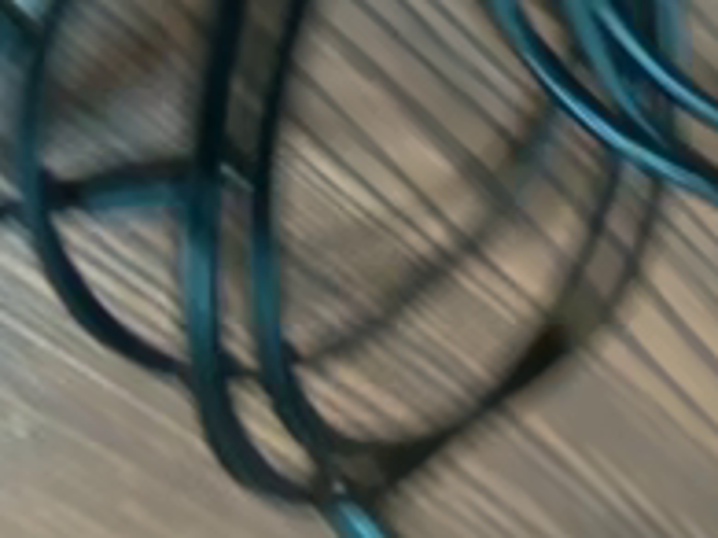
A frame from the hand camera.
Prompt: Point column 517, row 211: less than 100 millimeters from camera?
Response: No

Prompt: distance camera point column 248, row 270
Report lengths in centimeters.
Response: About 21.4 centimeters

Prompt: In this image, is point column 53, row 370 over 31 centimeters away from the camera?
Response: No

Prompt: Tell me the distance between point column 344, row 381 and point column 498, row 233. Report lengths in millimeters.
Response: About 42 millimeters

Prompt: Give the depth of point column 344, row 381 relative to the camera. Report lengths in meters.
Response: About 0.236 meters

